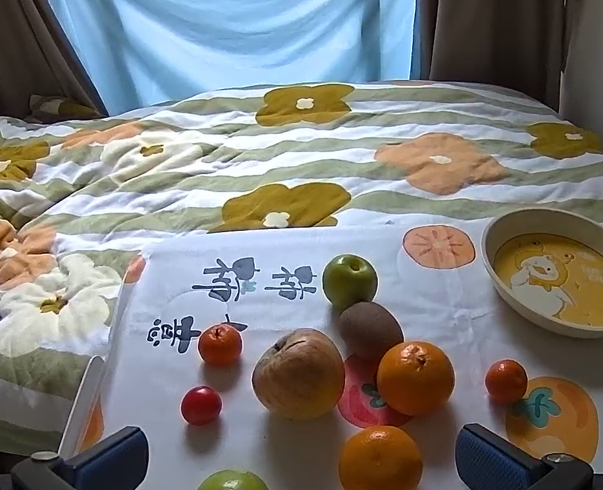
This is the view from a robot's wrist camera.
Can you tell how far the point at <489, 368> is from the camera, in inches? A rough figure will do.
Estimated at 14 inches.
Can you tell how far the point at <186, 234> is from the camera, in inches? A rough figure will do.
Estimated at 37 inches.
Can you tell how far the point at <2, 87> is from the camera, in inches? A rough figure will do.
Estimated at 60 inches.
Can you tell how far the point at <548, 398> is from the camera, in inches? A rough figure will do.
Estimated at 14 inches.
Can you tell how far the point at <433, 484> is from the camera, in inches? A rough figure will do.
Estimated at 12 inches.
